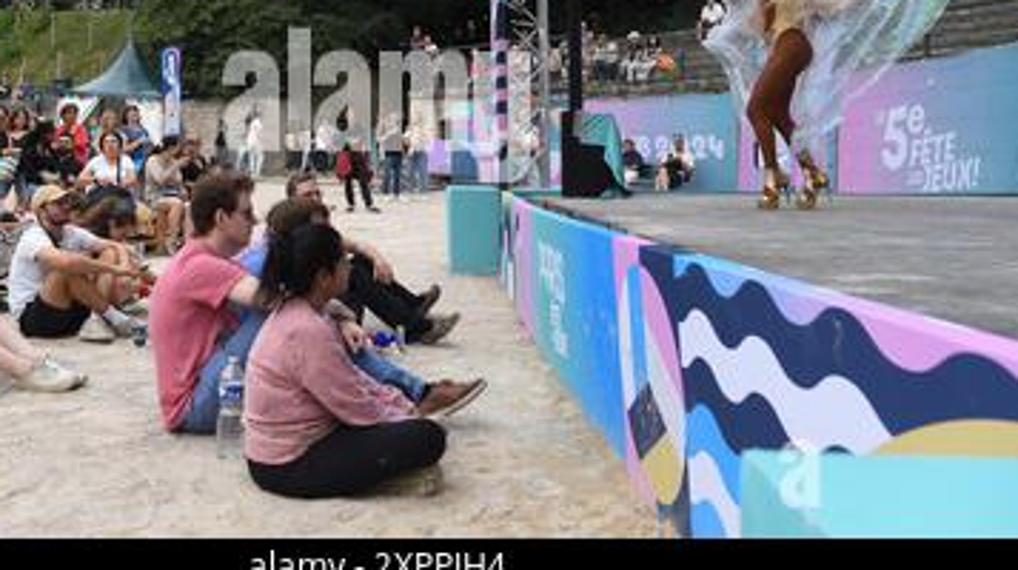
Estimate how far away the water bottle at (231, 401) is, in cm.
452.0
